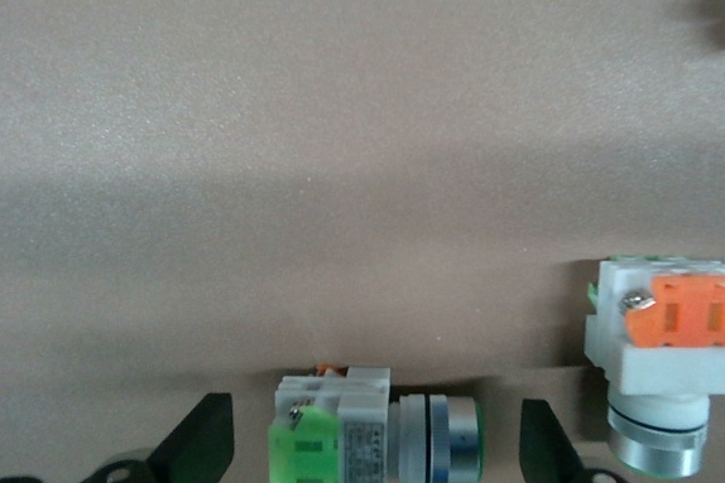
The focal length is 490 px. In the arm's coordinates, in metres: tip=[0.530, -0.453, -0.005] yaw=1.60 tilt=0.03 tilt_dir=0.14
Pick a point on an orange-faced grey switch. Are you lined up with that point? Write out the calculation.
Orange-faced grey switch: at (676, 357)
Where the gripper would land: (377, 427)
Offset right in the picture ≈ 0.084 m
Offset up in the picture ≈ 0.033 m
Picture right, in the arm's axes = (cos(yaw), sin(yaw)) = (cos(1.60), sin(1.60)) = (-0.029, 1.000)
Picture up, in the arm's axes = (-sin(yaw), cos(yaw)) = (-1.000, -0.029)
Move = offset right · picture right + offset up · picture up = 0.084 · (-0.029, 1.000) + 0.033 · (-1.000, -0.029) = (-0.035, 0.083) m
Target = tip + move = (0.530, -0.453) + (-0.035, 0.083) = (0.495, -0.370) m
Distance to move = √((-0.035)² + 0.083²) = 0.090 m
Lined up (within 0.02 m)? 0.090 ≥ 0.02, so no
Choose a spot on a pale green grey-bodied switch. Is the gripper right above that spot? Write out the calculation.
Pale green grey-bodied switch: at (366, 445)
Where the gripper would land: (377, 427)
Offset right in the picture ≈ -0.001 m
Offset up in the picture ≈ 0.008 m (measured in the arm's xy plane; from this camera angle, the point appears below the landing spot)
Picture right, in the arm's axes = (cos(yaw), sin(yaw)) = (cos(1.60), sin(1.60)) = (-0.029, 1.000)
Picture up, in the arm's axes = (-sin(yaw), cos(yaw)) = (-1.000, -0.029)
Move = offset right · picture right + offset up · picture up = -0.001 · (-0.029, 1.000) + 0.008 · (-1.000, -0.029) = (-0.008, -0.001) m
Target = tip + move = (0.530, -0.453) + (-0.008, -0.001) = (0.522, -0.454) m
Distance to move = √((-0.008)² + (-0.001)²) = 0.008 m
Lined up (within 0.02 m)? 0.008 < 0.02, so yes
